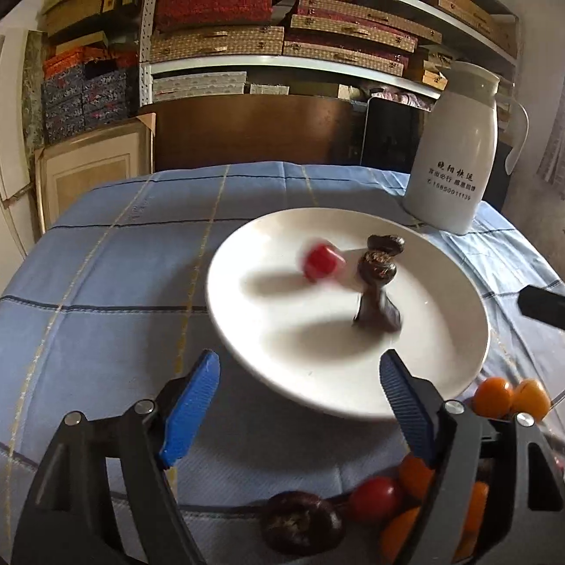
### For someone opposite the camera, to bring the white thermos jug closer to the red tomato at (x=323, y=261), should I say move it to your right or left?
Right

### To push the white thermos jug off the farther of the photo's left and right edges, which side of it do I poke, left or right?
Right

